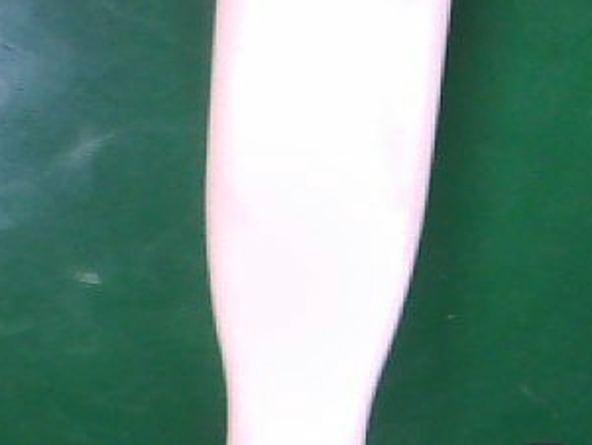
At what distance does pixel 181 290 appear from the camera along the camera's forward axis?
0.727 ft

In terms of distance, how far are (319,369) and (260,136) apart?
0.133 feet

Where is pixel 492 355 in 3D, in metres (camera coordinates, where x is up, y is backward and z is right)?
(-0.031, -0.231, 0.046)

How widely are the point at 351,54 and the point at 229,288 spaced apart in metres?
0.044

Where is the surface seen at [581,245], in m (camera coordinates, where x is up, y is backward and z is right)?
(-0.006, -0.231, 0.066)

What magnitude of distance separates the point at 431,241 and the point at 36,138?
92mm

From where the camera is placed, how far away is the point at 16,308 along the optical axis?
21.8 centimetres

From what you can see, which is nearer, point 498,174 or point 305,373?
point 305,373

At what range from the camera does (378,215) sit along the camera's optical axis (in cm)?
16.6

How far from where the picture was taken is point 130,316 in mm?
221

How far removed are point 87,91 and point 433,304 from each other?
0.304 feet

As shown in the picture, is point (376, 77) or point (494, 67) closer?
point (376, 77)

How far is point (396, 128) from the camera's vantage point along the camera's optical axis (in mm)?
167

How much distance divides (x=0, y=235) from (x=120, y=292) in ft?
0.097

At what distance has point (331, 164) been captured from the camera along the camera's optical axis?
165 mm

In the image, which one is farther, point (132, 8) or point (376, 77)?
point (132, 8)

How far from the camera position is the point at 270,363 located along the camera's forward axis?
0.542ft

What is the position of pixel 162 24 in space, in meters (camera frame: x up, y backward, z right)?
(0.044, -0.217, -0.030)

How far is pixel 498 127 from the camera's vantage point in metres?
0.227

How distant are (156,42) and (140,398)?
0.081m

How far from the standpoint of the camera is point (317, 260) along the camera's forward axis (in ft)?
0.541
